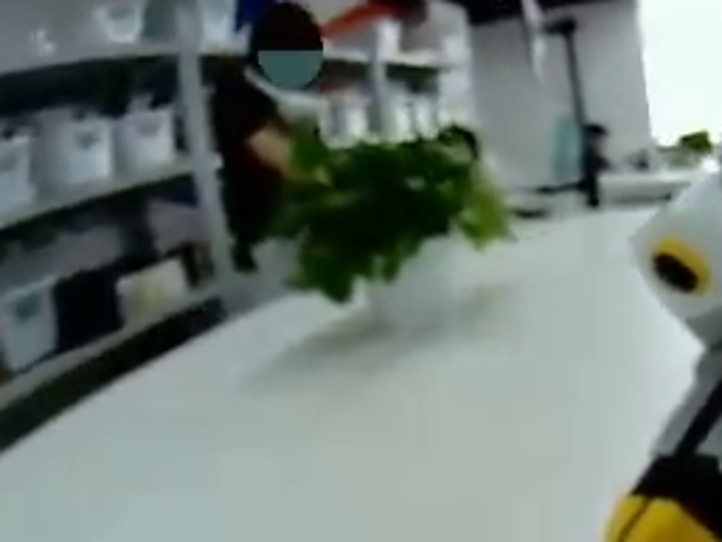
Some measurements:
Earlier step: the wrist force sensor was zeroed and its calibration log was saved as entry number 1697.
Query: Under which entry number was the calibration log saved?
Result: Entry number 1697.
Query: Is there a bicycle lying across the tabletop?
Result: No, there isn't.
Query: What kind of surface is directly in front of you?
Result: It is a smooth white tabletop.
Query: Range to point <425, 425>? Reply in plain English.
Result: Roughly 0.544 m.
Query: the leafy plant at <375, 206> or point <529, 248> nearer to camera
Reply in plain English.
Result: The leafy plant at <375, 206>.
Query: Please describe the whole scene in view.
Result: A leafy green plant in a pale pot stands on a long white table, with a person in dark clothing behind it. Shelves holding white bins line the left side, and a grey and yellow mechanical part shows at the right edge. The picture is quite blurry.
